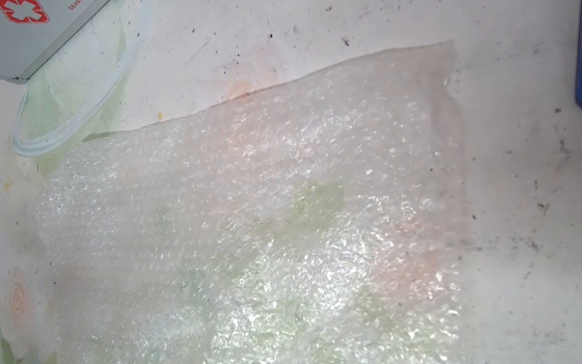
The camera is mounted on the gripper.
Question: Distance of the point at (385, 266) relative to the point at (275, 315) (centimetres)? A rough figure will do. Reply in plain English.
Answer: From the point at (275, 315) to the point at (385, 266) it is 8 centimetres.

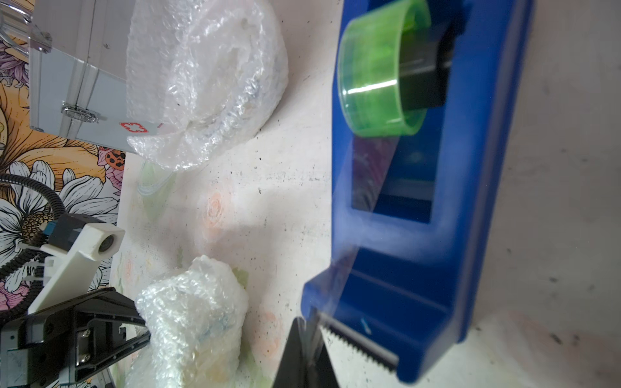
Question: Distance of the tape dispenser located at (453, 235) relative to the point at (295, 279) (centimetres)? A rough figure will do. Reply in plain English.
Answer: From the point at (295, 279) to the tape dispenser located at (453, 235) it is 13 centimetres.

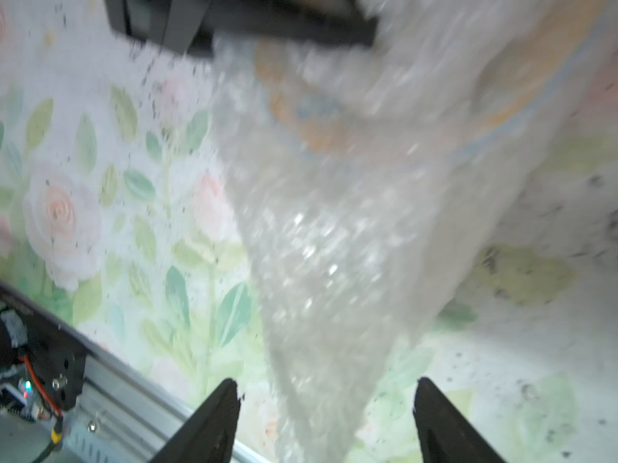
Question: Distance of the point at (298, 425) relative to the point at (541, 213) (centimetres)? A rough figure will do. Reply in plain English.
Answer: From the point at (541, 213) to the point at (298, 425) it is 19 centimetres.

